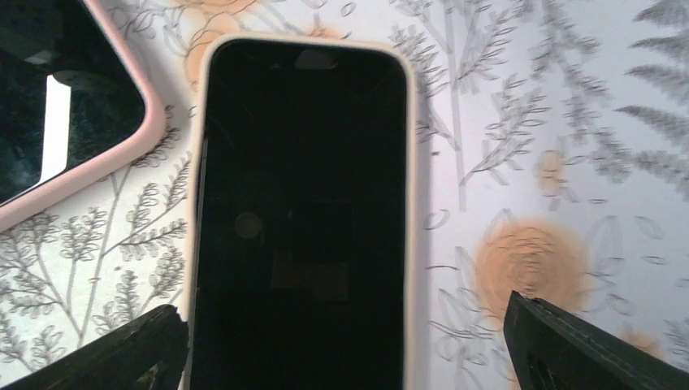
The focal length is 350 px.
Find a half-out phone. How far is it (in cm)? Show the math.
Pixel: (292, 306)
Edge pixels: (197, 210), (410, 222)
Span in pixels = sqrt((410 - 197)^2 + (222 - 210)^2) = 213 px
Actual span: about 7.6 cm
Distance from the camera = focal length * actual span / span in pixels = 350 * 7.6 / 213 = 12.5 cm
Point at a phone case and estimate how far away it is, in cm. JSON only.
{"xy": [34, 201], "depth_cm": 10.9}
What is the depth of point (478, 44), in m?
0.143
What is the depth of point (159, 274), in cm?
12.0
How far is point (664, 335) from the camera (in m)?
0.139
